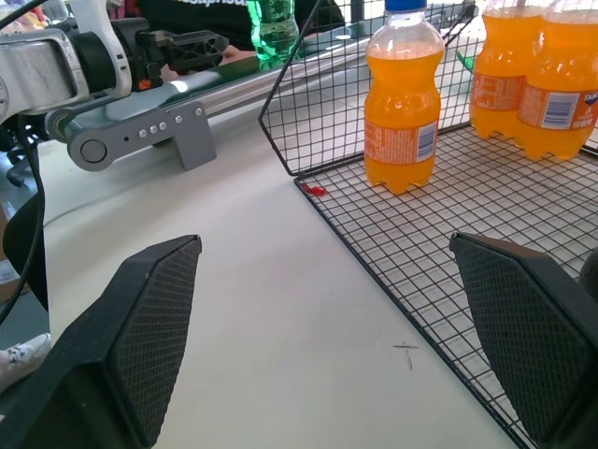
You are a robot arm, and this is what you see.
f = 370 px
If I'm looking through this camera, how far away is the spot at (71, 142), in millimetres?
Roughly 332 millimetres from the viewpoint.
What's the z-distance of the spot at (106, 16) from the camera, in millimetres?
Looks like 310 millimetres.
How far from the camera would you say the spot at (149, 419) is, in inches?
I'd estimate 2.6 inches.
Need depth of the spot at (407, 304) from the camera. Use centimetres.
Close to 23.9 centimetres.
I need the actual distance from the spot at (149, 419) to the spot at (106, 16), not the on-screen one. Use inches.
Somewhere around 13.7 inches.
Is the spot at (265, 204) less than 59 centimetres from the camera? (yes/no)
yes
